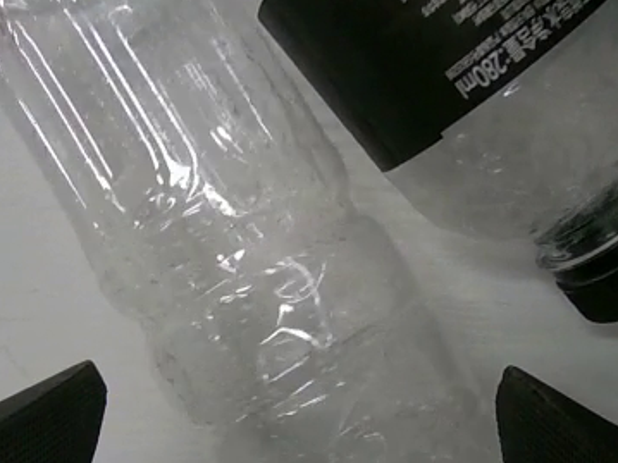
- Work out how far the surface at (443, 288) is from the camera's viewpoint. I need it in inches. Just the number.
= 7
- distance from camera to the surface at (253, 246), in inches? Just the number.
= 7
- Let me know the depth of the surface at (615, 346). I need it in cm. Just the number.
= 17
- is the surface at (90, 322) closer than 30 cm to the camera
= Yes.
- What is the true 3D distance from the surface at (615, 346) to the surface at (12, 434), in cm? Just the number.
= 14
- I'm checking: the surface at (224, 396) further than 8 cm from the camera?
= Yes.
